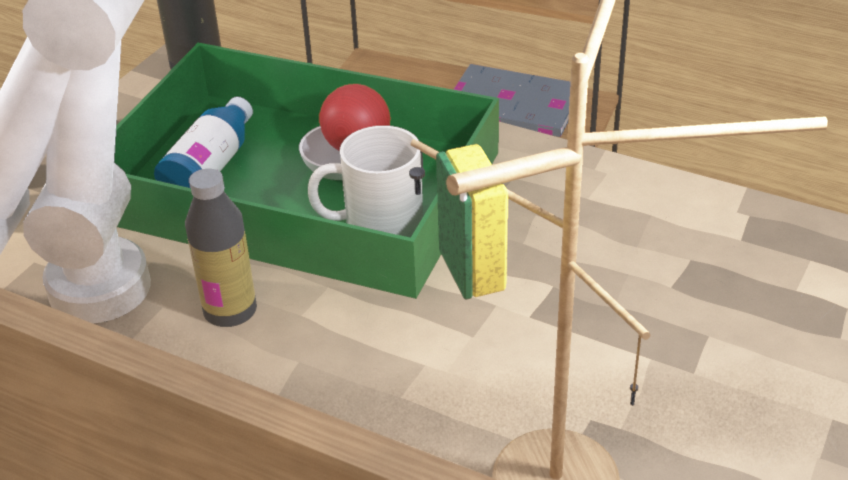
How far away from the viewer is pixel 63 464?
0.66 m

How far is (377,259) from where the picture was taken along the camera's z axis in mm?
1207

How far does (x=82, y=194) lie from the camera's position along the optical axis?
112.7 centimetres

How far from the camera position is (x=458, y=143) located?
4.631ft

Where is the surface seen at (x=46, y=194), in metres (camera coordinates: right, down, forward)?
(-0.352, -0.042, 1.140)

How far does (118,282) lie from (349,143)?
0.883 ft

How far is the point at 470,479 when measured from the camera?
52.0 centimetres

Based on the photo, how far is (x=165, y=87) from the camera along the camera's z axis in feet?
4.63

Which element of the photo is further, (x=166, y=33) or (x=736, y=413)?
(x=166, y=33)

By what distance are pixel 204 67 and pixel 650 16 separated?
2.15m

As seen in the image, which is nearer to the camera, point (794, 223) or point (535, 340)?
point (535, 340)

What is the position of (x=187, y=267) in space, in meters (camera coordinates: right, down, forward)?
(-0.245, 0.029, 1.269)

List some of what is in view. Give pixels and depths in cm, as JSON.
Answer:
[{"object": "bottle", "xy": [206, 143], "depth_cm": 134.3}]

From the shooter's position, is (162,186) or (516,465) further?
(162,186)

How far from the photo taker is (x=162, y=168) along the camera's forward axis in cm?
132.6

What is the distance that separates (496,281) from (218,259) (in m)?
0.40

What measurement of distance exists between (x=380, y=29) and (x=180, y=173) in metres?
2.13

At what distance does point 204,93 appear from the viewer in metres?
1.50
